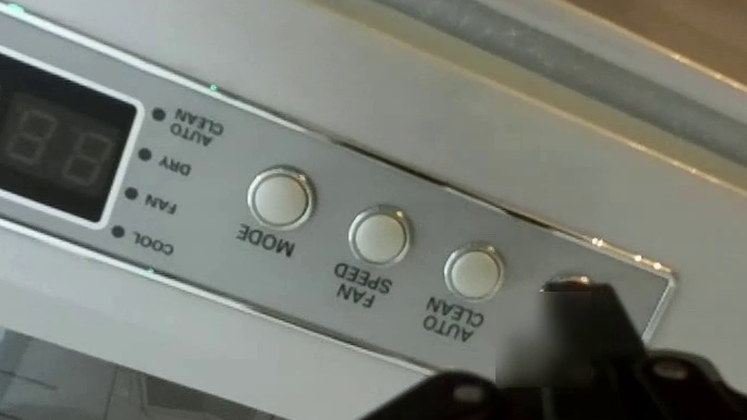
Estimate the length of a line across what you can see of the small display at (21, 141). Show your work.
True size ≈ 3.1 cm
Opposite edges: (4, 190), (48, 71)
Size in the image = sqrt((48 - 4)^2 + (190 - 71)^2) = 127 px
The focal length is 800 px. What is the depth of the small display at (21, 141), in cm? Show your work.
Distance = focal length * true size / size in the image = 800 * 3.1 / 127 = 19.5 cm
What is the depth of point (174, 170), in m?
0.187
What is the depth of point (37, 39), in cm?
17.4
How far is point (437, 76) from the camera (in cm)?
18.2
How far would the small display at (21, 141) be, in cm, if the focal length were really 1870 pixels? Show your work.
Distance = focal length * true size / size in the image = 1870 * 3.1 / 127 = 45.6 cm
